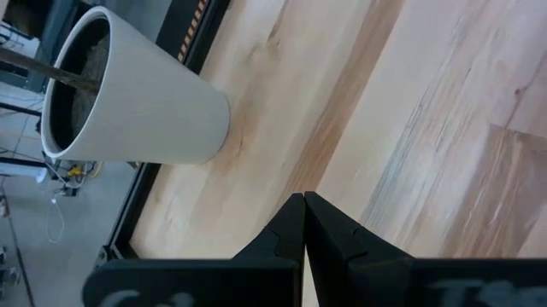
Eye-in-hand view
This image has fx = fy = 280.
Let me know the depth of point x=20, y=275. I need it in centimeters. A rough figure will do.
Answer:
283 centimeters
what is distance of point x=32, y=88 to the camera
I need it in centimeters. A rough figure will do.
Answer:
216 centimeters
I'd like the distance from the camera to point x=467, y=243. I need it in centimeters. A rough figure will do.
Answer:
17 centimeters
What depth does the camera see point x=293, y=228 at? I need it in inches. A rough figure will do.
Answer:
3 inches
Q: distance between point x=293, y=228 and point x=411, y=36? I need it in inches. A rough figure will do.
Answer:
8 inches
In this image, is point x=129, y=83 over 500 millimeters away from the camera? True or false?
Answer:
False
